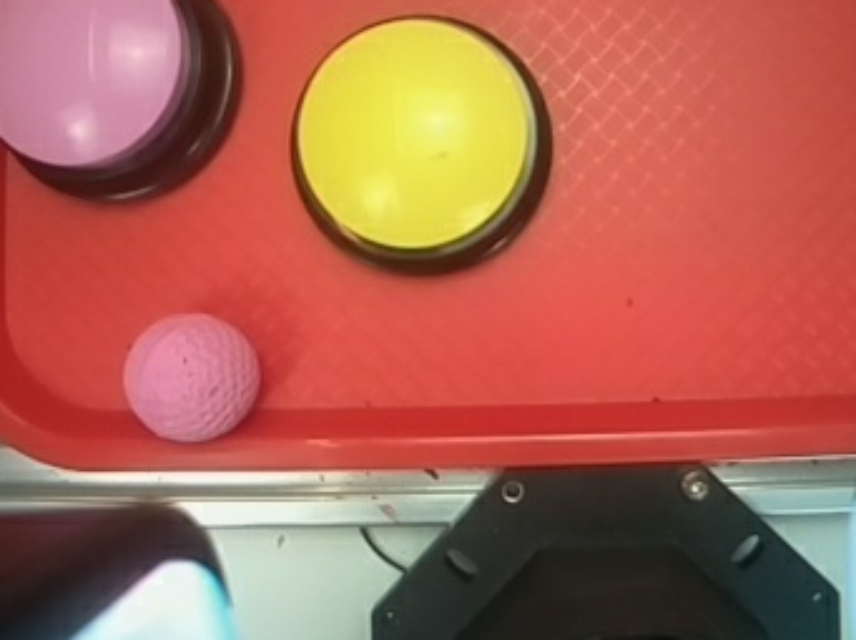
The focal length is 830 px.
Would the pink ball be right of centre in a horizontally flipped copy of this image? yes
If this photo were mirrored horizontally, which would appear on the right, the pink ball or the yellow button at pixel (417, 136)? the pink ball
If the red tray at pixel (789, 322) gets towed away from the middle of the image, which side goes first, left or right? right
